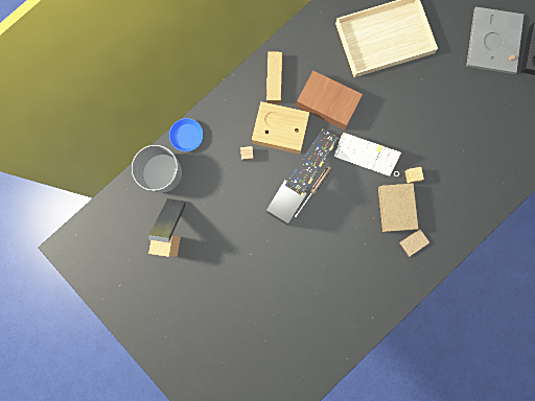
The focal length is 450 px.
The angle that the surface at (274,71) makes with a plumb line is 90 deg.
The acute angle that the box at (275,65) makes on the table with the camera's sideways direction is 88 deg.
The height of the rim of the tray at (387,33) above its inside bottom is 2.2 centimetres.
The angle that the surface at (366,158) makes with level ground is 43 deg.
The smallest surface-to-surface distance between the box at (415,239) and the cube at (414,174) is 11.3 centimetres.
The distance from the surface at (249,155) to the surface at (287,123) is 11.9 centimetres.
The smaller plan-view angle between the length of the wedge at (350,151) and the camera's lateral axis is 20 deg.
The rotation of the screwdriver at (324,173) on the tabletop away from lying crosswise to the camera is 55 deg.
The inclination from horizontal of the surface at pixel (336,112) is 1 deg.
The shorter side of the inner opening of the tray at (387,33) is 14.4 centimetres.
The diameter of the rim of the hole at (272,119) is 3.7 centimetres.
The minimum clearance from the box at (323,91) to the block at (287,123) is 1.0 centimetres.
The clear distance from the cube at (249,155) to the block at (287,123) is 1.3 centimetres.
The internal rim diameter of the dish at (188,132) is 8.0 centimetres.
